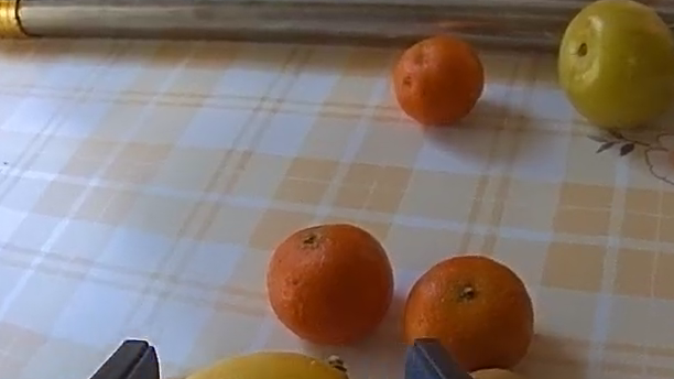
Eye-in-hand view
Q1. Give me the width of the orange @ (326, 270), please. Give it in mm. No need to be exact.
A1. 38

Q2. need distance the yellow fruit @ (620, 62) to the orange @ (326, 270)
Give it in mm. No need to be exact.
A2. 131

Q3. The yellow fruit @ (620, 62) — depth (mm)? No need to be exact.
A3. 274

